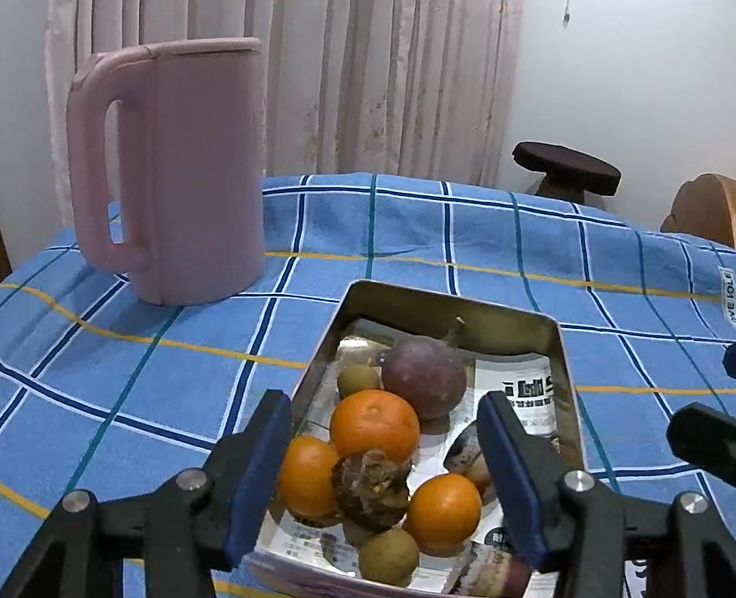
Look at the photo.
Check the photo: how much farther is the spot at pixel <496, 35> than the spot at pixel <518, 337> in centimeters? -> approx. 158.9 centimetres
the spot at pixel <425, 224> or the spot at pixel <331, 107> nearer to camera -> the spot at pixel <425, 224>
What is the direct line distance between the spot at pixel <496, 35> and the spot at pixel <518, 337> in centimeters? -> approx. 226.0 centimetres
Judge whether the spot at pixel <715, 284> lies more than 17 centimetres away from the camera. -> yes
